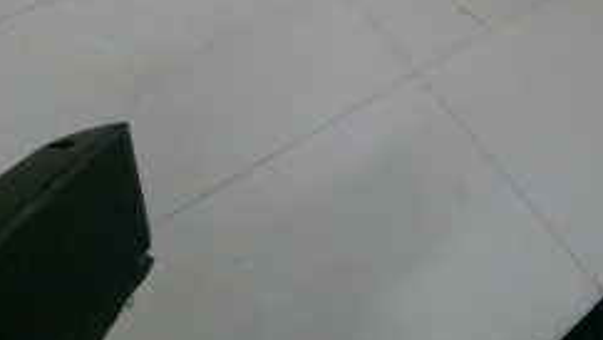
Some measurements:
the surface at (599, 93) distance from viewpoint	0.213 m.
the surface at (60, 1) z distance from camera	0.208 m.
distance camera to the surface at (281, 8)	0.216 m.
the surface at (60, 1) ↔ the surface at (244, 152) distance	0.087 m.
camera depth of the surface at (596, 311)	0.174 m.
the surface at (405, 170) observed depth	0.190 m.
the surface at (192, 155) depth estimate	0.186 m.
